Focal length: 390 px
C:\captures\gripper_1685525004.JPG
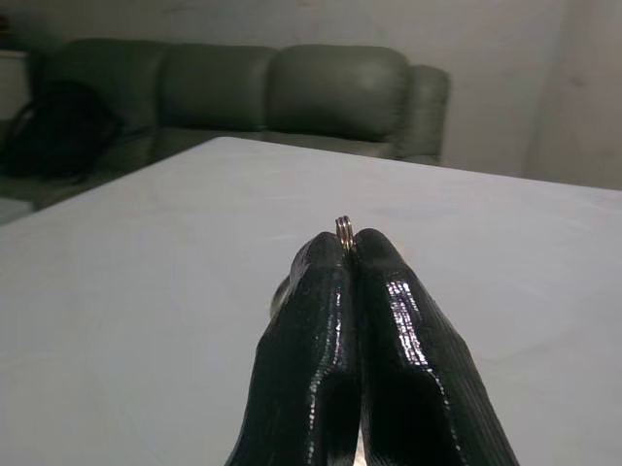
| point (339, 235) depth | 10.5 cm |
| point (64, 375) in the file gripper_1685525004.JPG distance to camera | 22.7 cm |
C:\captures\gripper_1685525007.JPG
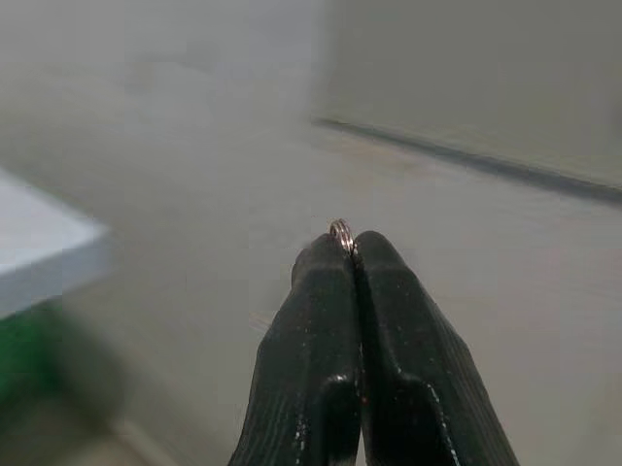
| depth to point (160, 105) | 46.5 cm |
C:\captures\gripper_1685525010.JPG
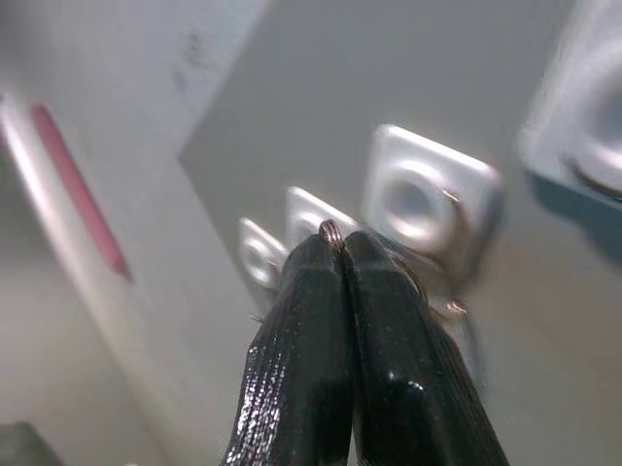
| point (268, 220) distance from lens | 21.1 cm |
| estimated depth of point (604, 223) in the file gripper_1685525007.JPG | 23.4 cm |
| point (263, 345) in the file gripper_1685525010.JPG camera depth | 6.4 cm |
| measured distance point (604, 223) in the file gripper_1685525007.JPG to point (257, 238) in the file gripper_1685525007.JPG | 31.2 cm |
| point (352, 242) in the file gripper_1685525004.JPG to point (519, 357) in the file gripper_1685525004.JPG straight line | 22.7 cm |
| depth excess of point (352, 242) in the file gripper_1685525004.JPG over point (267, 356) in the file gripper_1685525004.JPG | 3.4 cm |
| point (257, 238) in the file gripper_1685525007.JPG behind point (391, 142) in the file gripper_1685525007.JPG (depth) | 14.1 cm |
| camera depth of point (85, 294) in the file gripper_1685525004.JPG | 30.0 cm |
